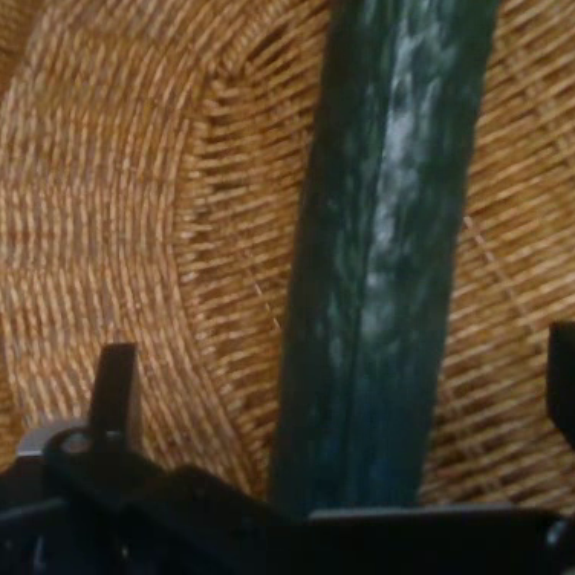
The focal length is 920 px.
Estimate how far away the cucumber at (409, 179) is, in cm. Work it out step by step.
Actual span ≈ 3.5 cm
Opposite edges: (310, 164), (467, 189)
Span in the image = √((467 − 310)² + (189 − 164)²) = 159 px
Distance from the camera = focal length × actual span / span in the image = 920 × 3.5 / 159 = 20.3 cm
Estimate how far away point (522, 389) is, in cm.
23.4
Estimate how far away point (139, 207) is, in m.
0.26
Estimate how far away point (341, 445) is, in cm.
20.2
